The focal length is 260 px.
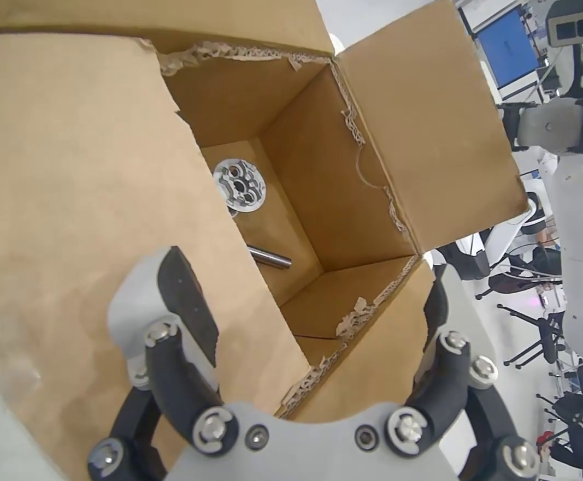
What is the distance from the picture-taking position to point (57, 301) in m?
0.101

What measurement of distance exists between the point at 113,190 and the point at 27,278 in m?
0.047

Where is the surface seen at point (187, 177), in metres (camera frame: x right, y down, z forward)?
(-0.055, -0.033, 0.143)

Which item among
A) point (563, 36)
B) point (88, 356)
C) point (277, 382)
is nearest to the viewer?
point (88, 356)

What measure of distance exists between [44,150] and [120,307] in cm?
7.9

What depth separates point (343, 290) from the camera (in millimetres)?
295

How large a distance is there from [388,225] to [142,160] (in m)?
0.247

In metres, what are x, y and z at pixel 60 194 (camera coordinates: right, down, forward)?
(-0.093, -0.019, 0.109)

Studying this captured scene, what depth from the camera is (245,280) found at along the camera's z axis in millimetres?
151

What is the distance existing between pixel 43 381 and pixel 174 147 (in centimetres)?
11.5

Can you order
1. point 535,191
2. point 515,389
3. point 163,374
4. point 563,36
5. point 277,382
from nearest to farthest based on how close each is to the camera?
point 163,374
point 277,382
point 563,36
point 535,191
point 515,389

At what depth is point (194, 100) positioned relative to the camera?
22.3 centimetres

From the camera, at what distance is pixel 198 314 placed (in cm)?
9.8

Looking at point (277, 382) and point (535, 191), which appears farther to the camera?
point (535, 191)

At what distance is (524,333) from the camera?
2762mm

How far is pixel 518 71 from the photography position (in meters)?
4.316

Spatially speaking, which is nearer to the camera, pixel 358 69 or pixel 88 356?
pixel 88 356

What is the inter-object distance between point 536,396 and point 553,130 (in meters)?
4.260

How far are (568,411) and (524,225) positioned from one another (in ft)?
10.651

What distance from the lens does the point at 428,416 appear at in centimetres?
5.6

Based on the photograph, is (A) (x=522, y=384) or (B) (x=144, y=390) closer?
(B) (x=144, y=390)

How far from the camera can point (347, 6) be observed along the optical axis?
80.02 inches

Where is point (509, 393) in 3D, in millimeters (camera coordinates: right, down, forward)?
(2213, 1563, 2304)
